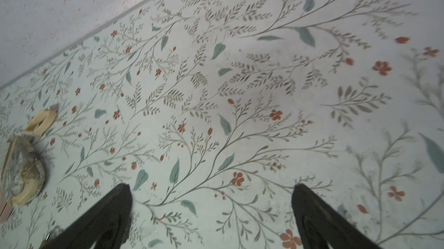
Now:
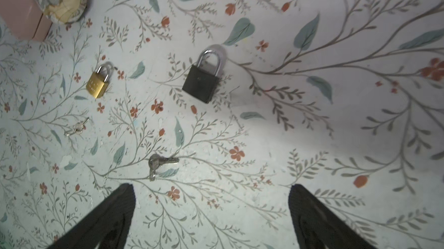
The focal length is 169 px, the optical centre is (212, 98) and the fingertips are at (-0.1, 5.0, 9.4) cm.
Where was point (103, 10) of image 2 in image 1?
[56, 183]
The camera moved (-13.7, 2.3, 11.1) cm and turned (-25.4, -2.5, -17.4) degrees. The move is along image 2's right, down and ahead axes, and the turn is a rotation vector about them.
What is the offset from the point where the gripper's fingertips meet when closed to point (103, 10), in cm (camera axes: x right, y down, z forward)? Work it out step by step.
Match in image 1: (56, 183)
Lens distortion: small, but non-square pixels can throw off triangulation
Depth by eye: about 23.0 cm
Right of the camera: about -14.9 cm
Down from the camera: about -11.2 cm
From the fingertips = (right, down, depth) - fingertips = (-14.9, -11.2, 23.0) - (-0.1, 5.0, 9.4) = (-14.8, -16.2, 13.6) cm
Is that point where the fingertips would close? no
